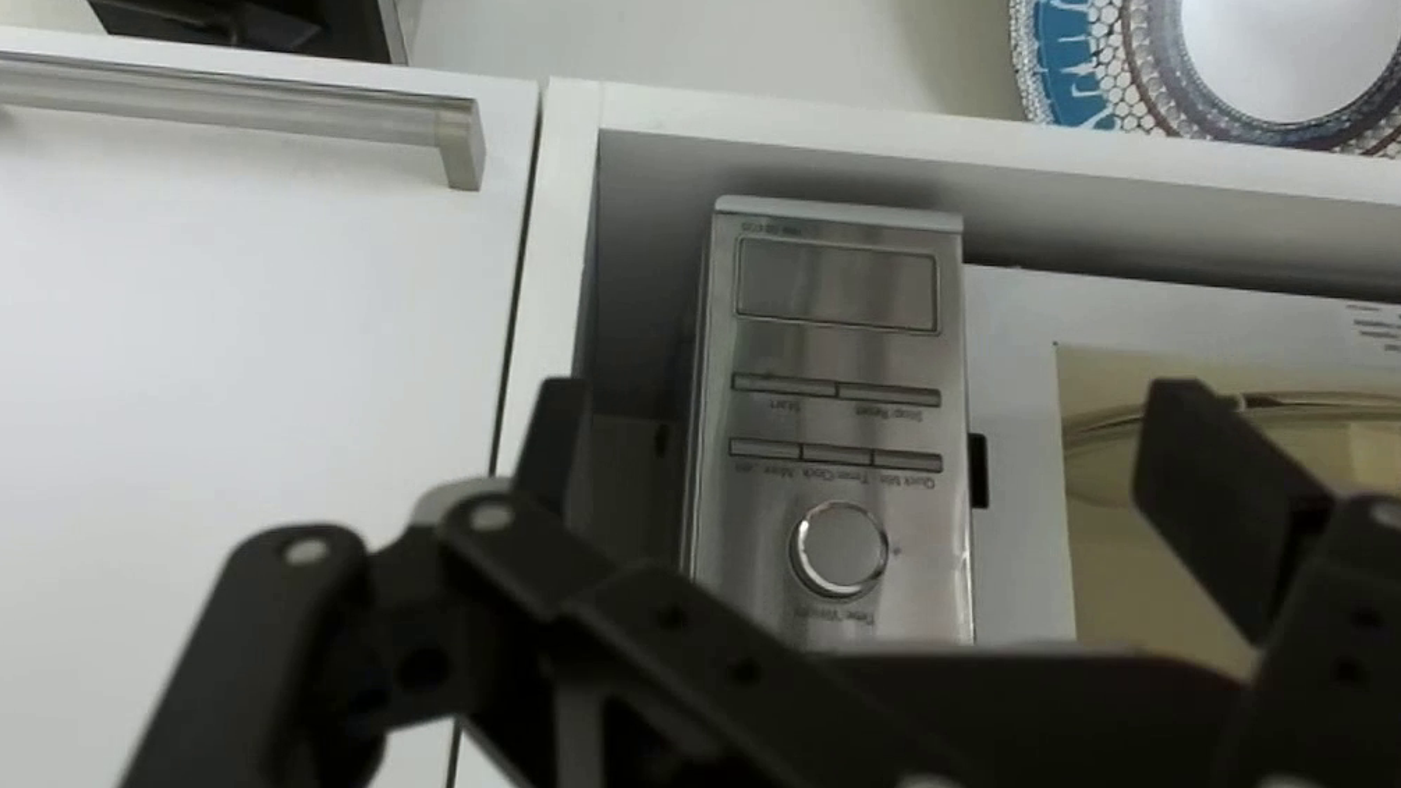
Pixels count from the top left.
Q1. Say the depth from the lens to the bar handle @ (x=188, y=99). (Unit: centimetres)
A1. 30.6 cm

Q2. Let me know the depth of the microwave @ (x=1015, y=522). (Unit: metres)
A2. 0.347 m

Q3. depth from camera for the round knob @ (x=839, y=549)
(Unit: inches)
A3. 12.0 in

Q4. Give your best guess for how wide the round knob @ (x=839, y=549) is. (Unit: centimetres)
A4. 2.9 cm

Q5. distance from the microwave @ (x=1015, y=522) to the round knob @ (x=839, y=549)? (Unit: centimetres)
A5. 7.9 cm

